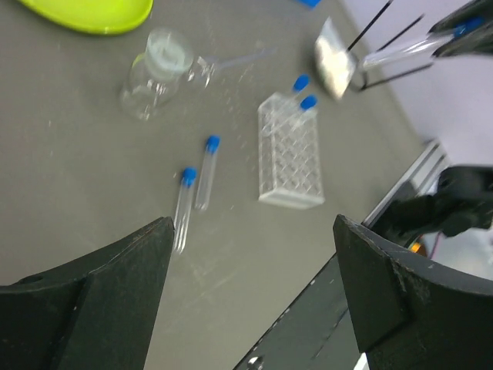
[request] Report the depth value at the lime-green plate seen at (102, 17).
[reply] Somewhere near 30.6cm.
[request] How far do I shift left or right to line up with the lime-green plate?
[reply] It comes to 15.6cm left.
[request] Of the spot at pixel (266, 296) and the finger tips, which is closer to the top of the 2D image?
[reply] The finger tips are closer to the top edge than the spot at pixel (266, 296).
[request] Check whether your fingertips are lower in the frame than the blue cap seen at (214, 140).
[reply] Yes.
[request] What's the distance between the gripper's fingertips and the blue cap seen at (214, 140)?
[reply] 20.5cm from the fingertips.
